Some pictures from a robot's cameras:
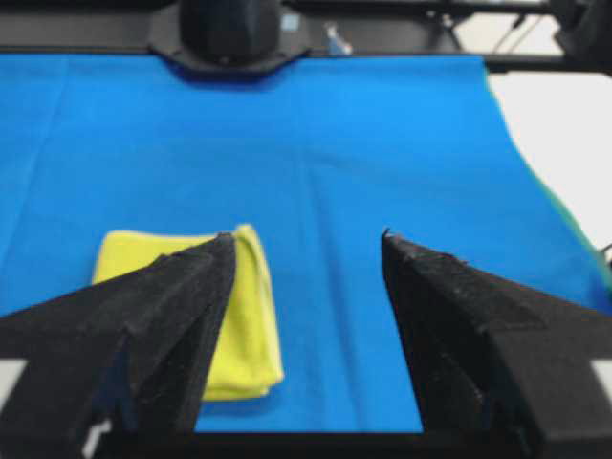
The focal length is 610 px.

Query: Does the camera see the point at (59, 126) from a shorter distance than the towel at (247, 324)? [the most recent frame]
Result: no
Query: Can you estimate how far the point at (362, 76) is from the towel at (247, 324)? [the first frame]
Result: about 0.428 meters
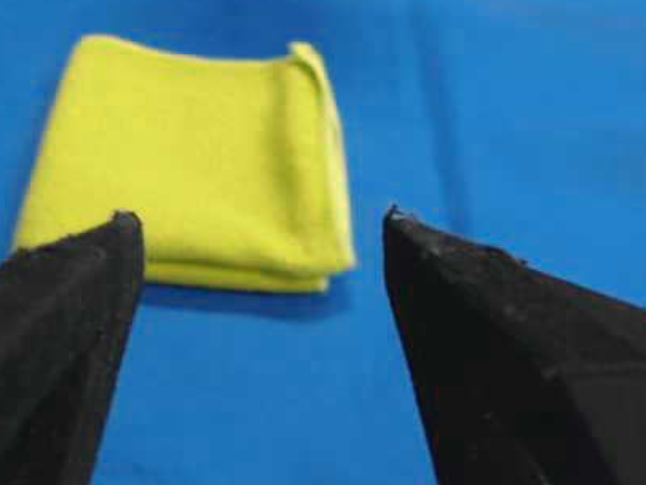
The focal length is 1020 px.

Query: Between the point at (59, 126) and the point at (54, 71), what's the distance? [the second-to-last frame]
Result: about 0.117 meters
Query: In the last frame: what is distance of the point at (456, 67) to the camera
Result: about 0.590 meters
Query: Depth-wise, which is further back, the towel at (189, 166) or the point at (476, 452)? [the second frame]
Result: the towel at (189, 166)
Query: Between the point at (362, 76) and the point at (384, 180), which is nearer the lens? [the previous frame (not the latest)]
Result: the point at (384, 180)
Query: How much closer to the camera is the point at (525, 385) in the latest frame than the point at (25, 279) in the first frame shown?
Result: 0.418 meters
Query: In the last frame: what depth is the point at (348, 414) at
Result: about 0.414 meters
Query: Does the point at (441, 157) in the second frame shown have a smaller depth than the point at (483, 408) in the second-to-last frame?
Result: no
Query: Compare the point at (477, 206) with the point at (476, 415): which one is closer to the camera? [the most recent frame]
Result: the point at (476, 415)
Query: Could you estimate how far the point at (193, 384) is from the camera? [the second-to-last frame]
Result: about 0.140 meters
